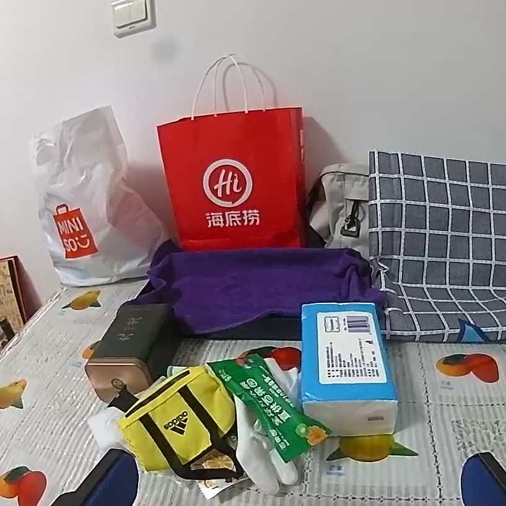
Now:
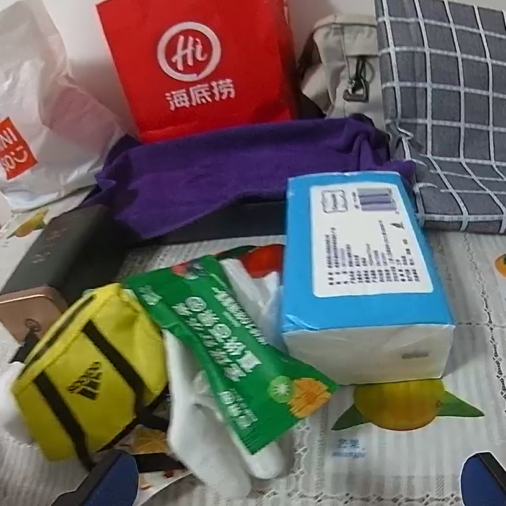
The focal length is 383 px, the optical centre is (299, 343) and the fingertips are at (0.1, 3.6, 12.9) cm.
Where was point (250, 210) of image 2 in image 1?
[273, 321]
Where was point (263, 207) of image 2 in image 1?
[282, 320]
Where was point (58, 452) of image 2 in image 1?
[156, 465]
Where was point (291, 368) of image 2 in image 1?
[306, 420]
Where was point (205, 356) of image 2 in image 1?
[261, 411]
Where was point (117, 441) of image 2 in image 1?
[196, 459]
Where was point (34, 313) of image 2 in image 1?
[123, 375]
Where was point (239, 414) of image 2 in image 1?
[280, 441]
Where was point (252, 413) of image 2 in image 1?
[286, 441]
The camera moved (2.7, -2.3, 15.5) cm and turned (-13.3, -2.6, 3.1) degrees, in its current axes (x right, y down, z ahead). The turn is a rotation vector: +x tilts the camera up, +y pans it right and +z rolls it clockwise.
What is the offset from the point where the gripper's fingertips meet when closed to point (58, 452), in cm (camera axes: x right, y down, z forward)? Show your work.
Match in image 1: (156, 465)
Lens distortion: too large to triangulate
Depth ≈ 18.2 cm
Right of the camera ≈ -13.9 cm
Down from the camera ≈ 6.2 cm
From the fingertips = (right, down, depth) − fingertips = (-13.9, 6.2, 18.2) − (0.1, 3.6, 12.9) = (-14.0, 2.6, 5.3) cm
Between the fingers? no
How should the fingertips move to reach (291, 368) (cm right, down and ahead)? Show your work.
Match in image 1: (306, 420)
Lens distortion: small
Without the rotation = (306, 420) rotated by (13.3, 2.6, -3.1) degrees = (325, 329)
Shift in y = 329 − 368 = -39 px
Pixels from centre = 329 − 343 = -14 px
Depth = (focal length × move down − pixels from centre × move ahead) ÷ shift = (383 × (-2.3) − (-14) × 15.5) ÷ (-39) = (-880.9 − (-217)) ÷ (-39) = -663.9 ÷ (-39) = 17.0 cm
Right of the camera = (x − centre x) × depth ÷ focal length = (291 − 299) × 17.0 ÷ 383 = -0.4 cm
Down from the camera = (y − centre y) × depth ÷ focal length = (368 − 343) × 17.0 ÷ 383 = 1.1 cm
From the fingertips = (right, down, depth) − fingertips = (-0.4, 1.1, 17.0) − (0.1, 3.6, 12.9) = (-0.5, -2.5, 4.1) cm
Between the fingers? no
